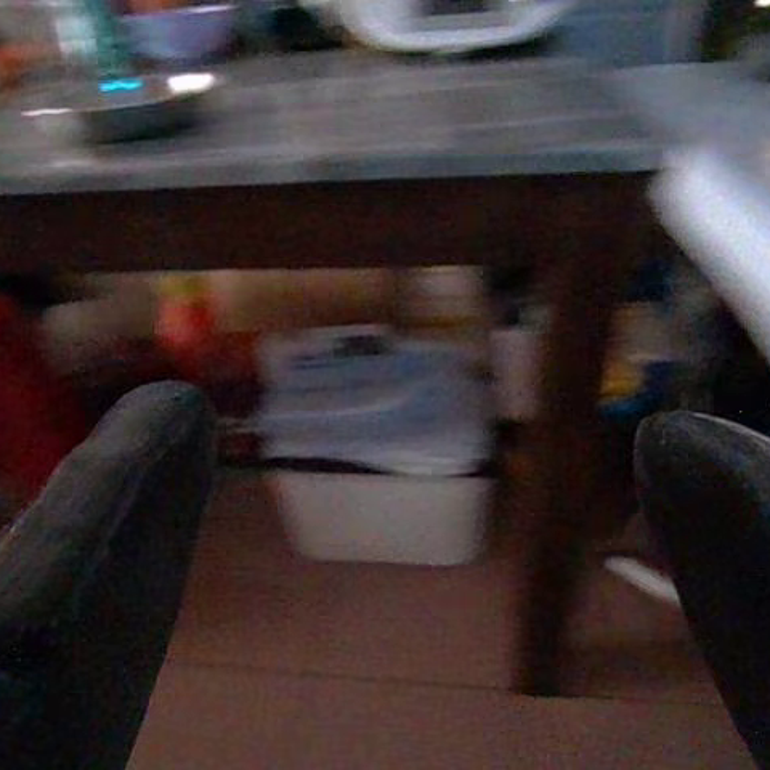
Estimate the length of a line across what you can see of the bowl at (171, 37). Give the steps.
Physical size ≈ 13.7 cm
Edge pixels: (132, 43), (233, 29)
Size in the image = sqrt((233 - 132)^2 + (43 - 29)^2) = 102 px
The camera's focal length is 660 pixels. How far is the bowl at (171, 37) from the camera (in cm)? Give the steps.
Distance from the camera = focal length * physical size / size in the image = 660 * 13.7 / 102 = 88.6 cm
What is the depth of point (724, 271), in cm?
31.4
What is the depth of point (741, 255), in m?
0.29
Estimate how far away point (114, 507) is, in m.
0.07
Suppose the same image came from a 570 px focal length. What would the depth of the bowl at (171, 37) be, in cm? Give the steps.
Distance from the camera = focal length * physical size / size in the image = 570 * 13.7 / 102 = 76.6 cm
